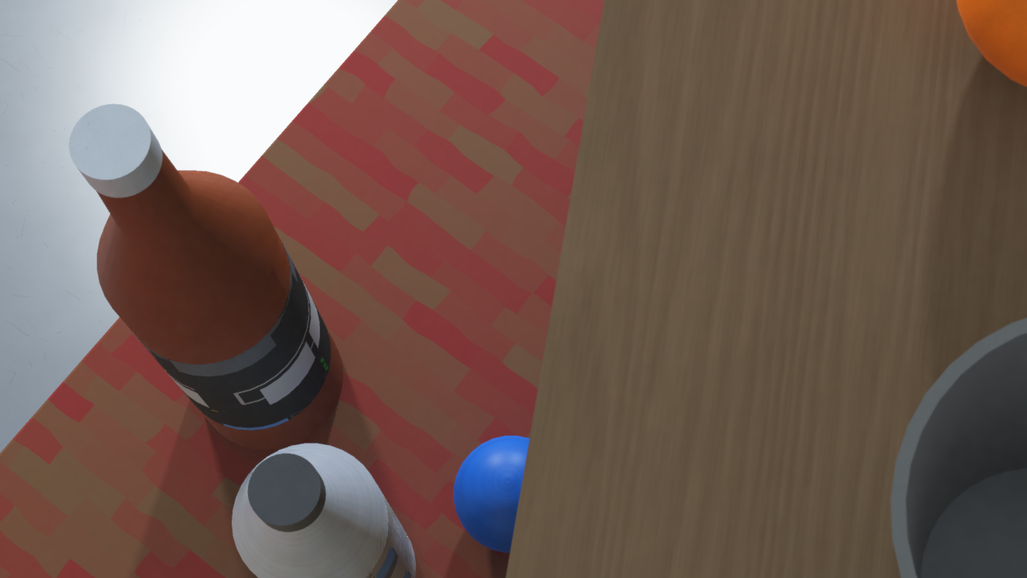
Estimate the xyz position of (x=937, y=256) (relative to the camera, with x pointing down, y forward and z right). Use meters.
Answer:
(-0.008, 0.461, 0.109)

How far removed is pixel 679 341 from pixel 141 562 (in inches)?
20.41

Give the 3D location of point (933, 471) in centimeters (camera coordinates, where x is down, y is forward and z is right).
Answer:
(4.0, 39.9, 9.3)

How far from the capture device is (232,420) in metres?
0.87

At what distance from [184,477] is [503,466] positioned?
177 mm

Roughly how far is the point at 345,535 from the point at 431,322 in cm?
20.0

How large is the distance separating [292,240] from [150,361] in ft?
0.32

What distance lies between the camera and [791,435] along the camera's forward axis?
44.8 centimetres

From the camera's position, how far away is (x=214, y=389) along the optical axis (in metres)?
0.82

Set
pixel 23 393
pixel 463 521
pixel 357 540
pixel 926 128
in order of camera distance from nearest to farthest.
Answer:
pixel 926 128 → pixel 357 540 → pixel 463 521 → pixel 23 393

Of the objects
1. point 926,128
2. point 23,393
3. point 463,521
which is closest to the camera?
point 926,128

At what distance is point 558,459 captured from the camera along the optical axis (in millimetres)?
450

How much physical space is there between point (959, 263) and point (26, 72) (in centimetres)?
138.3

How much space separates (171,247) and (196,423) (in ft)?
0.78

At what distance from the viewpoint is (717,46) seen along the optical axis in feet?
1.59

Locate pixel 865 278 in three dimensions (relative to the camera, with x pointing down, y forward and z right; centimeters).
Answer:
(-0.3, 46.0, 9.0)

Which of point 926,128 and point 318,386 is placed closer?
point 926,128

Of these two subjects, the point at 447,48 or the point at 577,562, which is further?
the point at 447,48

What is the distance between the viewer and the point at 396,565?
0.83 meters

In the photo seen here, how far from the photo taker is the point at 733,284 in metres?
0.46

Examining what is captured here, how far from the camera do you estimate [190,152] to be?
1663 mm

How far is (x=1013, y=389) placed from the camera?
1.296ft

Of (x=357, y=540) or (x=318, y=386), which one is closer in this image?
(x=357, y=540)
